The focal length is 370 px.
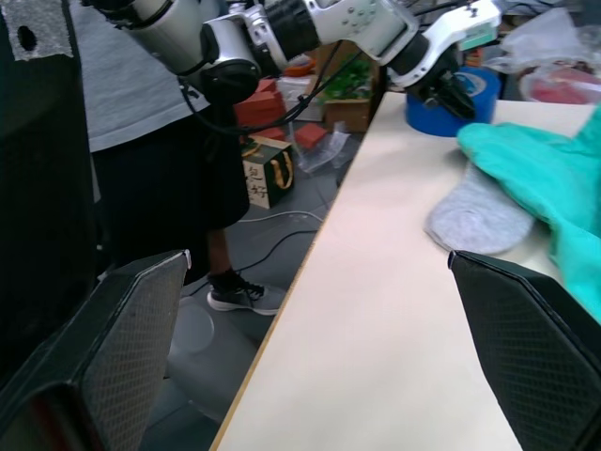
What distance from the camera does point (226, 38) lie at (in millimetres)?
353

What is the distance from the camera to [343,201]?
15.18 inches

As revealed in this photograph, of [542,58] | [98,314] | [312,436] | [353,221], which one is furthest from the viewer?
[542,58]

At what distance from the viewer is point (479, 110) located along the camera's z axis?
46.4 cm

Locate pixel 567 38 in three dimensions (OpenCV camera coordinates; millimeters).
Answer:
(740, -507, 1007)

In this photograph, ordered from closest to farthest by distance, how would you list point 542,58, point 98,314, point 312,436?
point 98,314 < point 312,436 < point 542,58

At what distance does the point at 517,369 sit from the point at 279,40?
14.48 inches

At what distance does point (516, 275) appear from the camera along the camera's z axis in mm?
73

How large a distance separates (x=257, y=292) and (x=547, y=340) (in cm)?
112.6

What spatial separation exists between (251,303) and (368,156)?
2.651 ft

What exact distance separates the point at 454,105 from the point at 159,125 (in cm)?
45.1

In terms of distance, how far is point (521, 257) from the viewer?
1.011ft

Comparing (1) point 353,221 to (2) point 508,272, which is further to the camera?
(1) point 353,221

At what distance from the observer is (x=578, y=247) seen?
10.87 inches

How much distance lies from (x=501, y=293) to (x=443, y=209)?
0.915 ft

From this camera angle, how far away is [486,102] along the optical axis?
1.522 feet

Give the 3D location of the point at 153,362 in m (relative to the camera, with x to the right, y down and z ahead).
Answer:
(-0.031, 0.029, 0.076)

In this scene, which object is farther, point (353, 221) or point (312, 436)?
point (353, 221)

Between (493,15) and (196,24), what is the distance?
0.320m

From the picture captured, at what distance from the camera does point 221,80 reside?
1.177 ft

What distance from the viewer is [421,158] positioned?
0.439m

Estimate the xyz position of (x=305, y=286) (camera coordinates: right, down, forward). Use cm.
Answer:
(0.4, 5.2, 29.8)

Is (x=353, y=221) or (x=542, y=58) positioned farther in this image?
(x=542, y=58)
